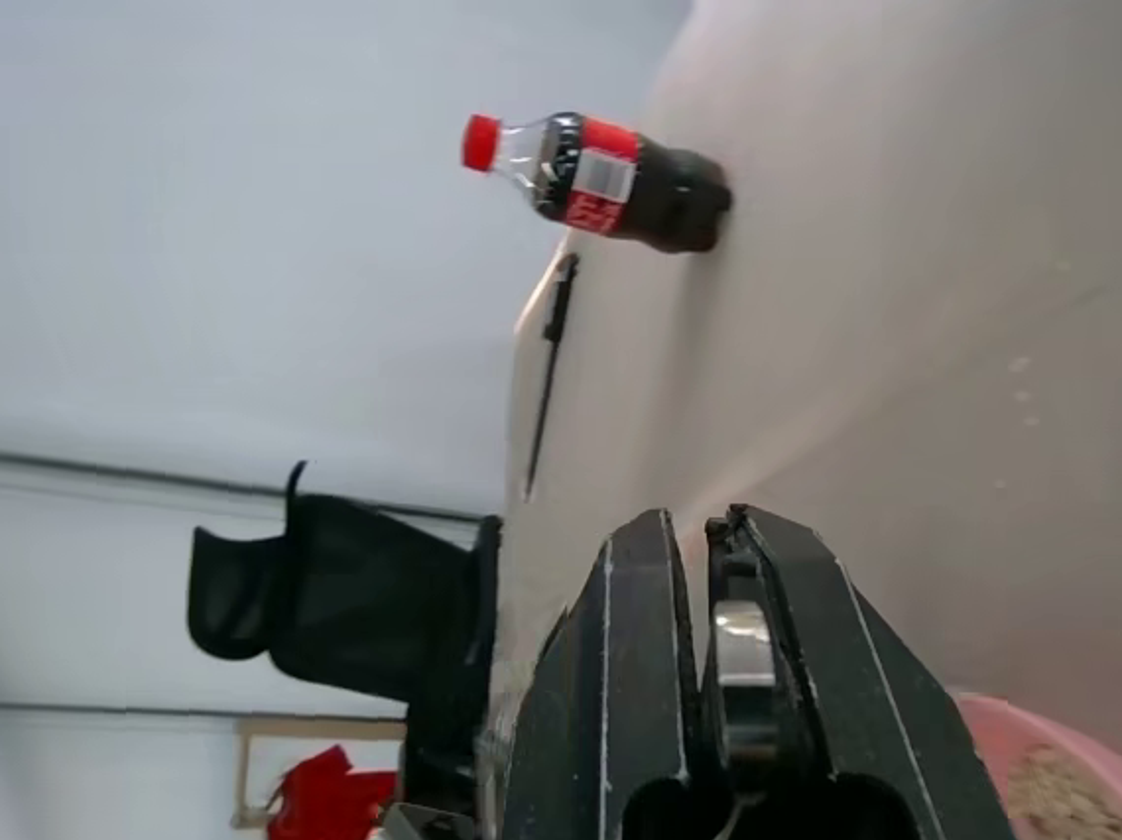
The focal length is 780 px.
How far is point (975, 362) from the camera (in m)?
0.259
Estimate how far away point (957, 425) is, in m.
0.263
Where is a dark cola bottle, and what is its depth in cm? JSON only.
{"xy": [593, 176], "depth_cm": 42.1}
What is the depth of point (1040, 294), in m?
0.238
